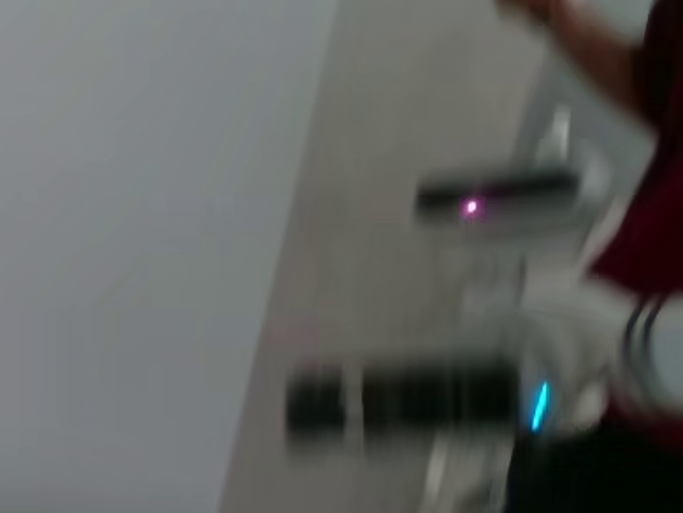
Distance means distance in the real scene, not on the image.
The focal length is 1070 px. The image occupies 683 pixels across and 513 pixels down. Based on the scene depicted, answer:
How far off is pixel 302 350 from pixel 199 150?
45.34 inches

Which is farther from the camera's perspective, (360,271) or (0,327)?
(360,271)

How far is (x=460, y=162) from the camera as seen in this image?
1.96 meters

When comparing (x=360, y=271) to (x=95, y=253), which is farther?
(x=360, y=271)

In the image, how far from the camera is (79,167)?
0.79 meters

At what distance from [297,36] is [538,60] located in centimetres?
124.5

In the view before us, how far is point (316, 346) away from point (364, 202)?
0.28 meters

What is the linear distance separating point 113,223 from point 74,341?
9.3 centimetres

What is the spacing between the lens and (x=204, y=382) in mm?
831

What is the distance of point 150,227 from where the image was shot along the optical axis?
2.649 feet

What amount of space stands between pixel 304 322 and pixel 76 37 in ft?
3.92

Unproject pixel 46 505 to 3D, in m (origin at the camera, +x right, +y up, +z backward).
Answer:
(-0.222, -0.187, -0.809)

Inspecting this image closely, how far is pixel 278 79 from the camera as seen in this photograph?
0.82 metres

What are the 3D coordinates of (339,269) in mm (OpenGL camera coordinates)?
(-3, -24, -1934)

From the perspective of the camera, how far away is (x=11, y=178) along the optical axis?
778mm

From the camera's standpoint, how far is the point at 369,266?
193.0cm

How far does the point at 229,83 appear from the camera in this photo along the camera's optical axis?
81.1cm

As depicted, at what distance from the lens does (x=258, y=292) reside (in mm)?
836

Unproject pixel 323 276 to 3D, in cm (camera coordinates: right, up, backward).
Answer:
(-3.2, -3.7, -193.9)

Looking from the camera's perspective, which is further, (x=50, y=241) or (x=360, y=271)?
(x=360, y=271)

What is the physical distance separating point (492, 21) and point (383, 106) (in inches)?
9.90
